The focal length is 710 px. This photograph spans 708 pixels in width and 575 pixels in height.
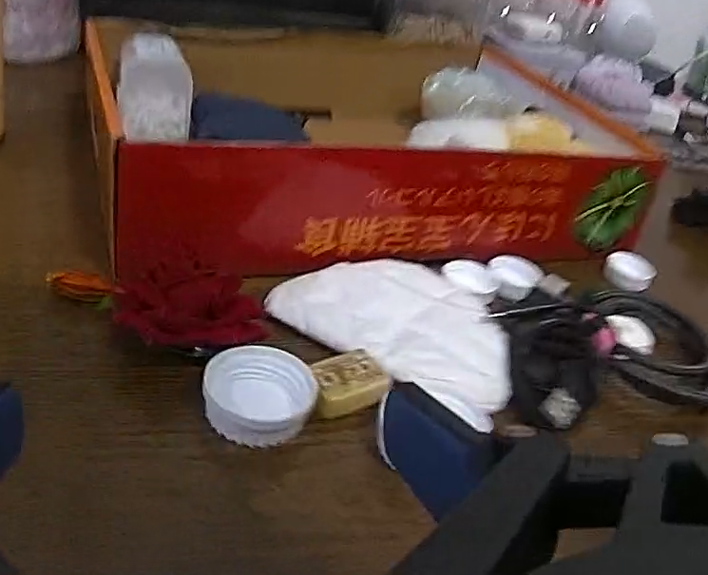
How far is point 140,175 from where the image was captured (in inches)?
10.83

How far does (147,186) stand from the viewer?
27.9 cm

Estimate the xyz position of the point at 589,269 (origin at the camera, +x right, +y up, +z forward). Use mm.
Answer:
(143, 9, 409)

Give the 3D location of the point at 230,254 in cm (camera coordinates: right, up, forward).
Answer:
(-5.5, 1.5, 31.3)

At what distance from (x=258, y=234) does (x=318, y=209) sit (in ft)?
0.097

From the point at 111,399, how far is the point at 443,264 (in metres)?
0.189

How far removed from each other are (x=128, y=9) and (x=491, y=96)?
1.043 ft

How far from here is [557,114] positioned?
49.3cm

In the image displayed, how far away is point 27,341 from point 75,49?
16.51 inches

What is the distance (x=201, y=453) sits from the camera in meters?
0.237

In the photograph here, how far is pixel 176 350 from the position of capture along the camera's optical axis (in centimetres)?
27.4

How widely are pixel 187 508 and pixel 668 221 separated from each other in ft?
1.412

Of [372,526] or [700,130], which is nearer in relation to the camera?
[372,526]

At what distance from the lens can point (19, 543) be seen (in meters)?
0.187

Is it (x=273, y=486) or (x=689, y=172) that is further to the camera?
(x=689, y=172)

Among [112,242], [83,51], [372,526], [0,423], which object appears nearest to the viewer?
[0,423]

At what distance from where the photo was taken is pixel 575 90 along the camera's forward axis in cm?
68.5

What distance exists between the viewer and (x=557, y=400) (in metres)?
0.273

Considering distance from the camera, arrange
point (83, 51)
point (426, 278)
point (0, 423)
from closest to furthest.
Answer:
point (0, 423) → point (426, 278) → point (83, 51)

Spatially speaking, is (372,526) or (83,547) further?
(372,526)

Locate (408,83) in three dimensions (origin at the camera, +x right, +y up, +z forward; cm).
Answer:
(4.6, 15.8, 53.7)

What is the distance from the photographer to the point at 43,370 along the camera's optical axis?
25.2cm

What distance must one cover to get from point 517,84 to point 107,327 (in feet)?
1.257
